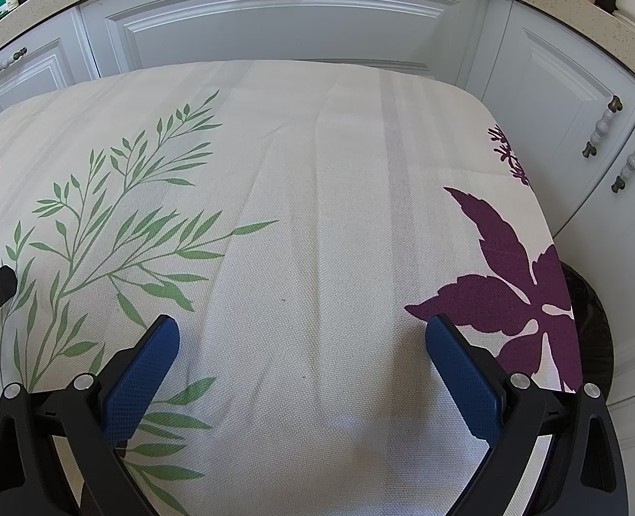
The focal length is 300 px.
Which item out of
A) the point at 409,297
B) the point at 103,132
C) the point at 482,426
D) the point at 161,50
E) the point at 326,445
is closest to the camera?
the point at 482,426

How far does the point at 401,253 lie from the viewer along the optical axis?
0.132 meters

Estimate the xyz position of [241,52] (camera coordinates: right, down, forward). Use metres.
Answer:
(-0.134, -0.366, 0.431)

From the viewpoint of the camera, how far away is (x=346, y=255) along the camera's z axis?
13.1 cm

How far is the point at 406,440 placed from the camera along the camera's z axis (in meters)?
0.091

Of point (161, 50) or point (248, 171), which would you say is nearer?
point (248, 171)

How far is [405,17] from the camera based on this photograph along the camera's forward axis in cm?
41.0

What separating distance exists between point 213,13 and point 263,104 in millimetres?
362

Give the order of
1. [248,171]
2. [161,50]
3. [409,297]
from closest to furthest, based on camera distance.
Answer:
[409,297], [248,171], [161,50]

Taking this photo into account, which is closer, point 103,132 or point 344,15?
point 103,132

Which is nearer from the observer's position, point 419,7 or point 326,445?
point 326,445

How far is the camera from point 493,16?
15.04 inches

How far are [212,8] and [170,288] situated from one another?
0.496 meters

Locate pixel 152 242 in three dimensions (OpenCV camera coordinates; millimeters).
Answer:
(-80, -6, 130)

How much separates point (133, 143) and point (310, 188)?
0.136 metres

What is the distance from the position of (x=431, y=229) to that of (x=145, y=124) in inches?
8.31

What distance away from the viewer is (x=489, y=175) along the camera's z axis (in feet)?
0.548

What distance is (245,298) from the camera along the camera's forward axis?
0.118 meters

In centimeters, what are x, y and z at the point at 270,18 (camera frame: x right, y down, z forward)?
(-7.7, -40.7, 38.7)

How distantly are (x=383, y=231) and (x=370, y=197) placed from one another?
2.2 centimetres

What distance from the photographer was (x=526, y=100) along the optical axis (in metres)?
0.406

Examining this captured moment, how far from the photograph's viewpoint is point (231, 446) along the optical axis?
0.288 feet

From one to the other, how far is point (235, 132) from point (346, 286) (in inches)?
4.93
